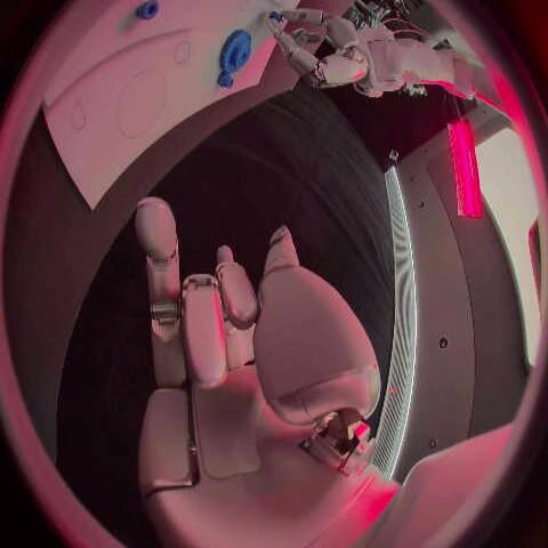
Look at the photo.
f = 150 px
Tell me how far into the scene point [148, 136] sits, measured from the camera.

4.8 inches

